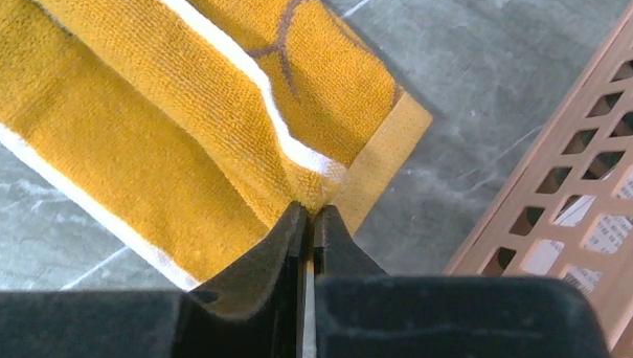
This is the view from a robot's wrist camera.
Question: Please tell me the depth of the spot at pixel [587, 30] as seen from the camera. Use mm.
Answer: 214 mm

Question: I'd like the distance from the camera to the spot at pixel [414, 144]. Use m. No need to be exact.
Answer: 0.20 m

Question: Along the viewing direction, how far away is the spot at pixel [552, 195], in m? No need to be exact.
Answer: 0.18 m

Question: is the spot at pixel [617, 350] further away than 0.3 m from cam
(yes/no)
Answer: No

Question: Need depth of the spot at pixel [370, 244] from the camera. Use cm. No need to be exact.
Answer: 19 cm

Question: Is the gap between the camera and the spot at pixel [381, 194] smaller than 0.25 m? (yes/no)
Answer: Yes

